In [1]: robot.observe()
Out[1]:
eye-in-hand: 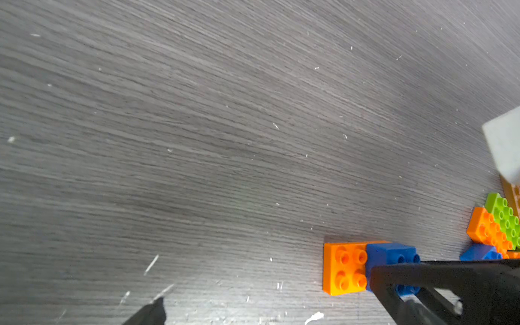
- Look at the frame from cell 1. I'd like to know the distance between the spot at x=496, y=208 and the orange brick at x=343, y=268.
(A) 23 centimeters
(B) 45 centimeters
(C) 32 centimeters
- (A)
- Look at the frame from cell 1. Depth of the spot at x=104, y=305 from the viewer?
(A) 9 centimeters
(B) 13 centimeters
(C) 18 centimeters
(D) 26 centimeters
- (B)
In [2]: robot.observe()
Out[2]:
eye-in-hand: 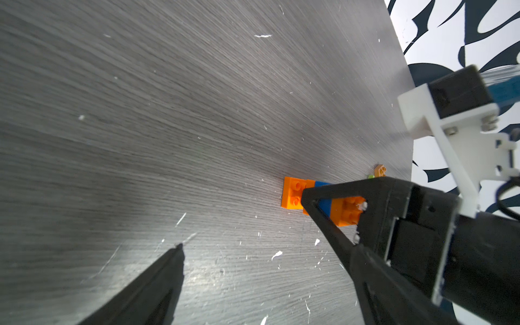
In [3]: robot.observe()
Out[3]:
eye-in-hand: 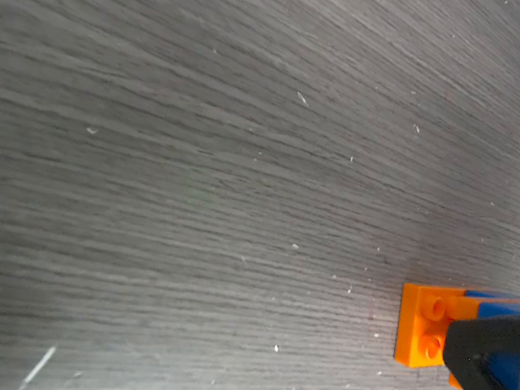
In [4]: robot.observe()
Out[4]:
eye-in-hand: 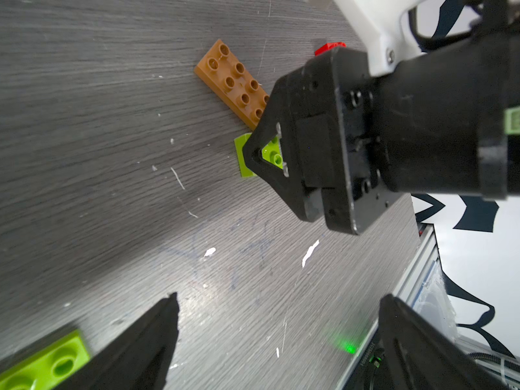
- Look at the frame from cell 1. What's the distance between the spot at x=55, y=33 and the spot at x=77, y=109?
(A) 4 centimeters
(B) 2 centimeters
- (A)
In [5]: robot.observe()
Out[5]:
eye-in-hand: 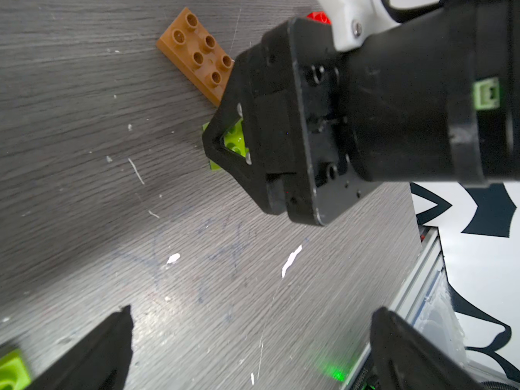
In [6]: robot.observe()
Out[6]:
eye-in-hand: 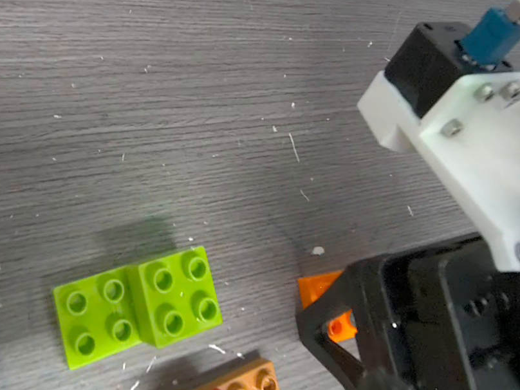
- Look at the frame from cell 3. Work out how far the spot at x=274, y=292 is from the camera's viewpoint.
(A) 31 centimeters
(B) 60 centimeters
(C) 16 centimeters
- (C)
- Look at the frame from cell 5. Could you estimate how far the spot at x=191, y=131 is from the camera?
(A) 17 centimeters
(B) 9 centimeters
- (A)
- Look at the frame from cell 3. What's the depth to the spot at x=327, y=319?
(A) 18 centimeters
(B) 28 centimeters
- (A)
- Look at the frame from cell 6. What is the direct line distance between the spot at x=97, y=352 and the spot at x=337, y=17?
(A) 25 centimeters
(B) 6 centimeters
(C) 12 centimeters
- (A)
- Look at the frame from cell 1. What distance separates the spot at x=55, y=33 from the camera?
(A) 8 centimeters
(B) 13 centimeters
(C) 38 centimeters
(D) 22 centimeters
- (B)
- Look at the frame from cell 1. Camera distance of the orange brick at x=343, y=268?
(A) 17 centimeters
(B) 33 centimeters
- (A)
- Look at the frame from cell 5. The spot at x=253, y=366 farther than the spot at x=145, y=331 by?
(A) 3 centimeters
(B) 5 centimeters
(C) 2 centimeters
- (B)
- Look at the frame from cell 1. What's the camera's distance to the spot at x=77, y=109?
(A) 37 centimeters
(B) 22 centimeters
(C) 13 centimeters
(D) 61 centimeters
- (C)
